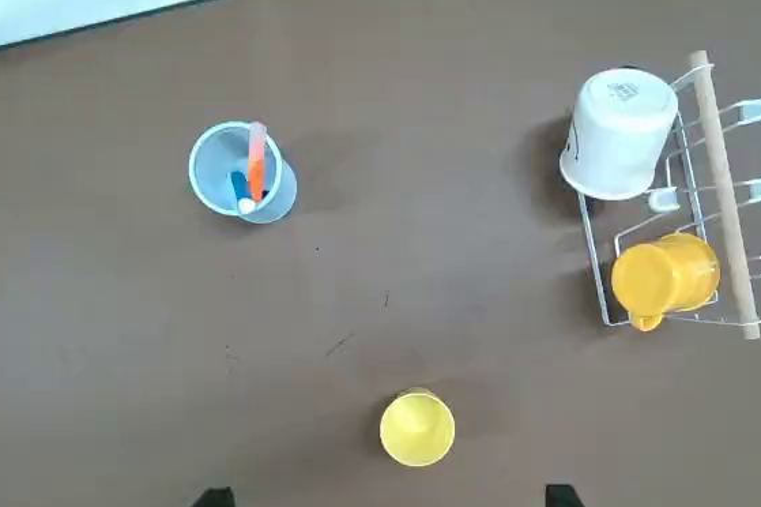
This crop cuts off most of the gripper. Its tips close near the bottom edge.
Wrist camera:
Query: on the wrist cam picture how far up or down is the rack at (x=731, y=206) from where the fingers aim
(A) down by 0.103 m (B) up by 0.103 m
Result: B
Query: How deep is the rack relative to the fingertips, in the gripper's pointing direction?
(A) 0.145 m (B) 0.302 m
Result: B
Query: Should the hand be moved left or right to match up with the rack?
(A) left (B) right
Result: B
